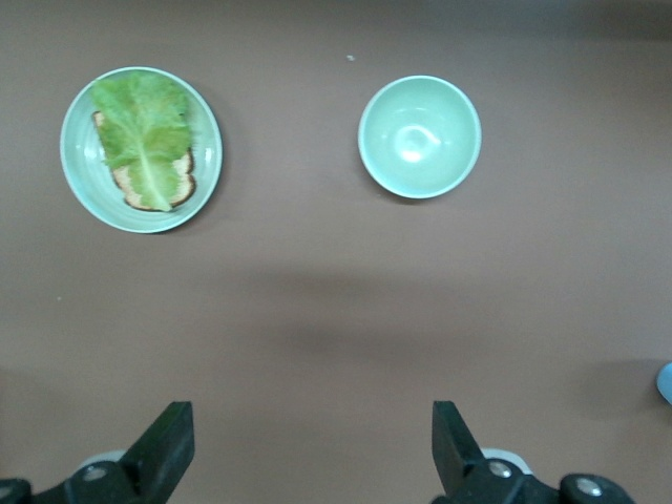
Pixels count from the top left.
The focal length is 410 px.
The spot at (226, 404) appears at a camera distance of 21.8 inches.
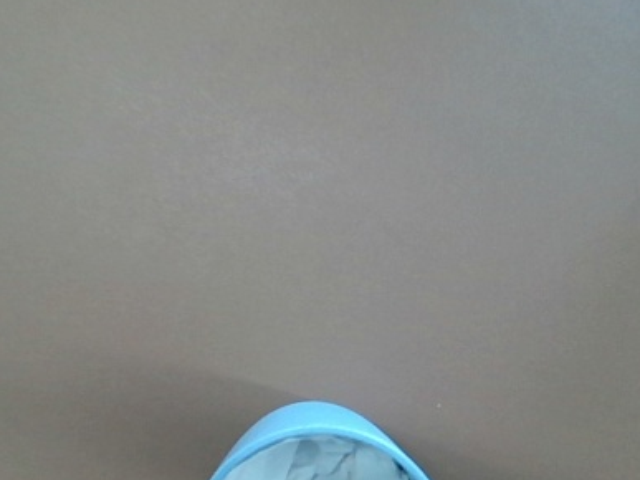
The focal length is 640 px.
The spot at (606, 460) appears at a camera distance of 11.5 inches.
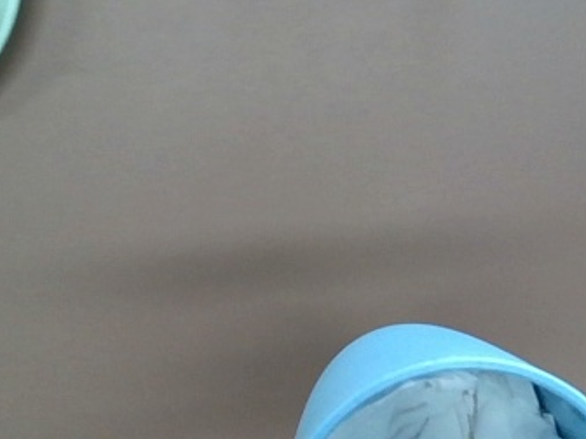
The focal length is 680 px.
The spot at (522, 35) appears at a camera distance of 16.4 inches.
